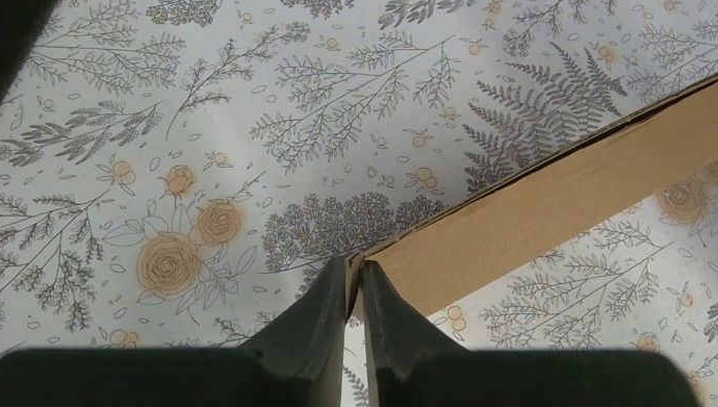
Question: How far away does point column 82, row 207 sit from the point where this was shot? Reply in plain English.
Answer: About 28.6 cm from the camera.

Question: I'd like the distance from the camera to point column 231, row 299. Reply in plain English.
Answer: 28.2 cm.

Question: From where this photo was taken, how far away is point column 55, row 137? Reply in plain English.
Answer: Around 29.4 cm.

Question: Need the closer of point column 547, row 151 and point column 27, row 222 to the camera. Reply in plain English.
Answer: Point column 27, row 222 is closest.

